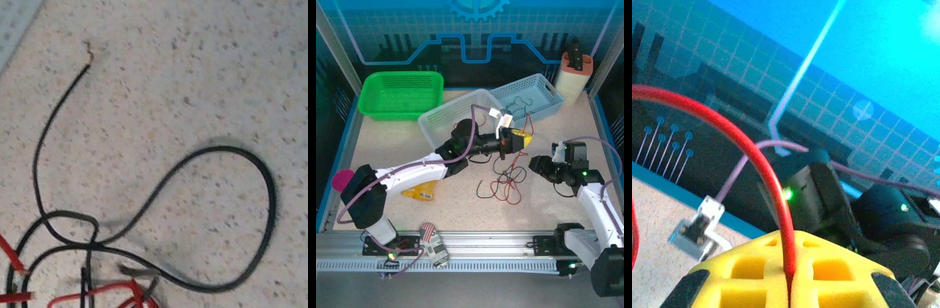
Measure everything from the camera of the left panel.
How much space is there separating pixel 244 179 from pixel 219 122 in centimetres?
3.1

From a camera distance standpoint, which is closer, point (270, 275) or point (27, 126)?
point (270, 275)

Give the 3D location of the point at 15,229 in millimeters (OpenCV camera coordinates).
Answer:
(-101, 55, 299)

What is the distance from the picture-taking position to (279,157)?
0.202 m

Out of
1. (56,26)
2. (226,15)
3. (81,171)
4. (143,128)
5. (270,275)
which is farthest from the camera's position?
(56,26)

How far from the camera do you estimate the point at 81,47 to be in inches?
10.77

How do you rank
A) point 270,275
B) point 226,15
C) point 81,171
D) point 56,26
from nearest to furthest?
point 270,275, point 226,15, point 81,171, point 56,26

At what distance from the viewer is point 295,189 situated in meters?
0.197

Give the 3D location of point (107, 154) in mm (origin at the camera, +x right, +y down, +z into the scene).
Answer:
(-29, 0, 257)

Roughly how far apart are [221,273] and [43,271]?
0.131 metres

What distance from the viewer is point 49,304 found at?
268mm

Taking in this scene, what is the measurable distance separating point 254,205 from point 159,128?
0.218 feet

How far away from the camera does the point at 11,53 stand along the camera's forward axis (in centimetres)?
30.1

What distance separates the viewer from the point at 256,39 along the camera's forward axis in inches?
8.37

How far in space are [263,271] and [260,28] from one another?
0.112 metres

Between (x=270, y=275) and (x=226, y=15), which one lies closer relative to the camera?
(x=270, y=275)

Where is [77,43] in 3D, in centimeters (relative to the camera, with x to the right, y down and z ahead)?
(-4.9, -7.0, 27.6)

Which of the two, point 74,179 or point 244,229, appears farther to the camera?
point 74,179

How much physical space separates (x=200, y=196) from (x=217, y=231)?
20 mm

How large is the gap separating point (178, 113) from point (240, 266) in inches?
3.31

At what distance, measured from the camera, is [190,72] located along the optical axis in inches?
9.06

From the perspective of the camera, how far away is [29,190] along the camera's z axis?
0.961 feet

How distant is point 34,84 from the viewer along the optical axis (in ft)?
0.973
